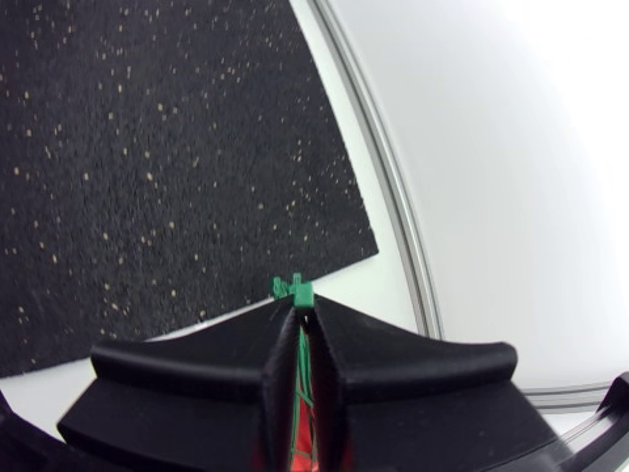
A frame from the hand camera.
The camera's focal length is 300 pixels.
- depth offset point x=329, y=68 relative to point x=490, y=176 (mm): 103
- sensor-to-point x=102, y=168 distance (mm): 245
- camera-to-point x=543, y=199 distance (mm): 377
- sensor-to-point x=347, y=118 distance (mm): 541
- distance camera to point x=210, y=113 (mm): 340
- point x=518, y=114 distance to camera (mm): 374
